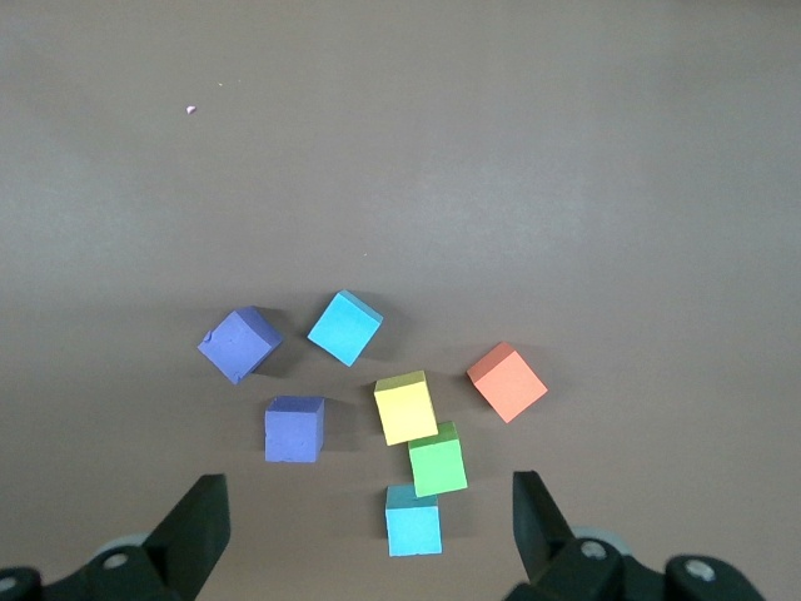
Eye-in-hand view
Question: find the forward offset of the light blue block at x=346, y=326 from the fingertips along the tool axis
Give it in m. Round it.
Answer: 0.37 m.

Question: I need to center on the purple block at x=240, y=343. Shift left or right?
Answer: Left.

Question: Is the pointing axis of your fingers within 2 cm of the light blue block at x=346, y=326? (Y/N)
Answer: N.

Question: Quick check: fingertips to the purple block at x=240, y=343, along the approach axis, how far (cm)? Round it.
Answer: 36 cm.

